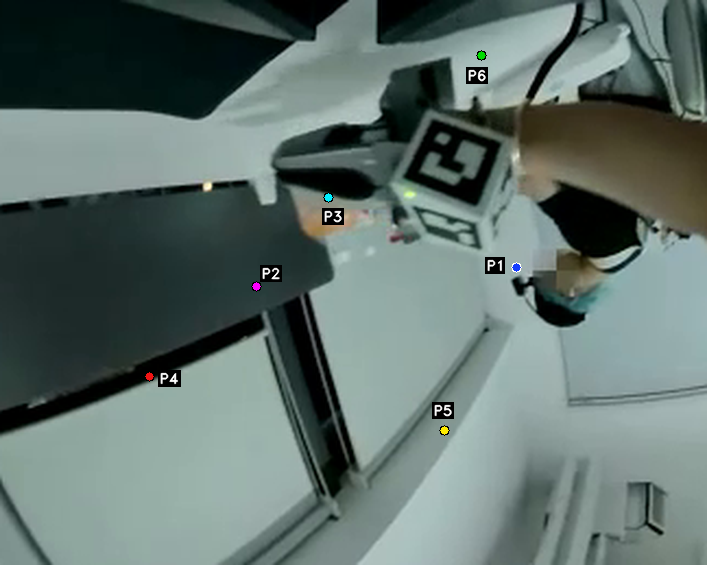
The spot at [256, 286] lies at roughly 59 cm from the camera.
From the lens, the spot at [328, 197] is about 31 cm away.
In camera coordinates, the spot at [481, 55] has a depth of 30 cm.
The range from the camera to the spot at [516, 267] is 175 cm.
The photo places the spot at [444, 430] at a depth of 126 cm.
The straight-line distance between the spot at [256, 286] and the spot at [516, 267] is 159 cm.
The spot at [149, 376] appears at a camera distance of 66 cm.
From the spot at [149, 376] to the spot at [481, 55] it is 84 cm.
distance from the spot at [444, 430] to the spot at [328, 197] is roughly 122 cm
